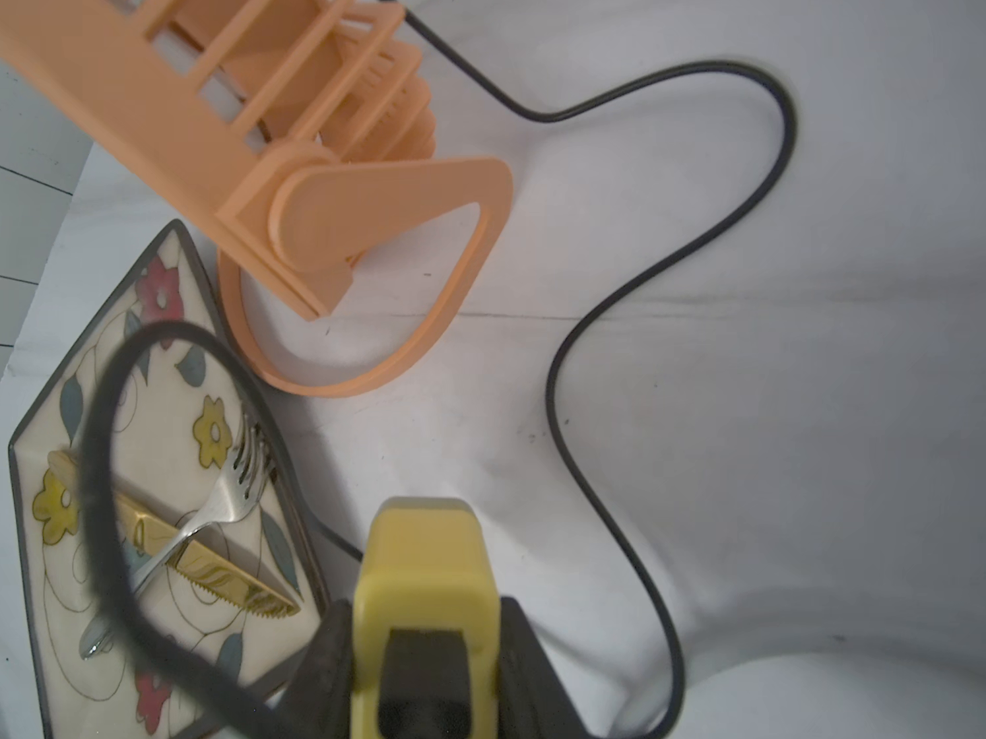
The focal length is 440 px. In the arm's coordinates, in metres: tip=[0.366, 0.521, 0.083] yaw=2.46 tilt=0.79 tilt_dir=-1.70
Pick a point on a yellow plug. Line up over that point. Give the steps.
Yellow plug: pixel (426, 577)
Spot straight below the gripper: (516, 566)
Error right in the image ≈ 0.011 m, ignoring height (the point only appears left of the landing spot because of the viewpoint)
Error up in the image ≈ 0.014 m, ignoring height (the point only appears below the landing spot because of the viewpoint)
Image right, in the arm's axes = (cos(yaw), sin(yaw)) = (cos(2.46), sin(2.46)) = (-0.777, 0.630)
Image up, in the arm's axes = (-sin(yaw), cos(yaw)) = (-0.630, -0.777)
Move = error right · image right + error up · image up = 0.011 · (-0.777, 0.630) + 0.014 · (-0.630, -0.777) = (-0.017, -0.004) m
Goal = tip + move = (0.366, 0.521) + (-0.017, -0.004) = (0.349, 0.517) m
Distance to move = √((-0.017)² + (-0.004)²) = 0.017 m
Lined up already (within 0.02 m)? 0.017 < 0.02, so yes
